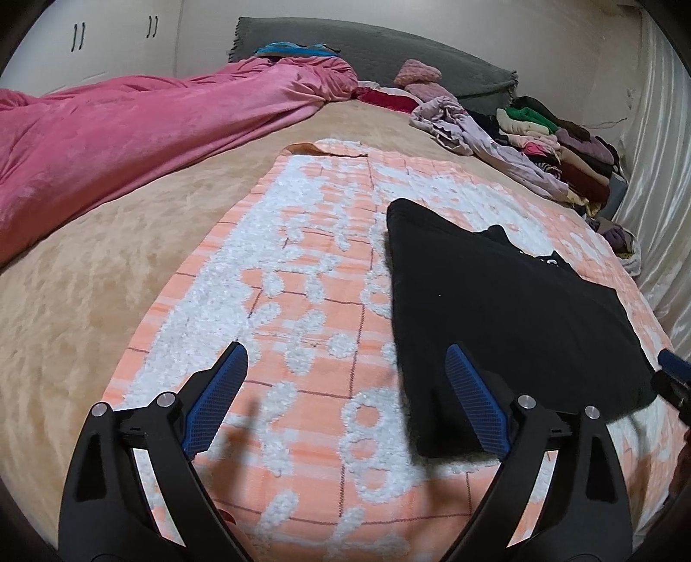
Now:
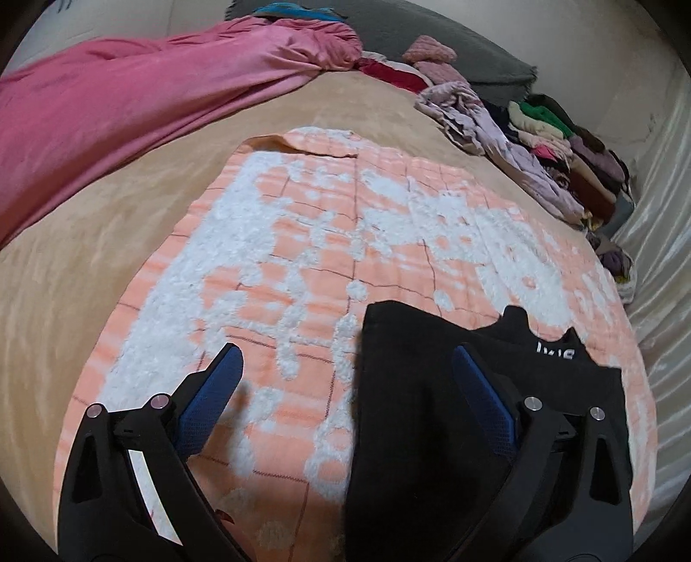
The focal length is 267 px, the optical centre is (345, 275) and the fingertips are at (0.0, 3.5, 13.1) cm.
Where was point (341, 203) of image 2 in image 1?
[361, 179]
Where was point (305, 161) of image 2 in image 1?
[331, 159]
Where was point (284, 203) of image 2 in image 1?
[323, 179]
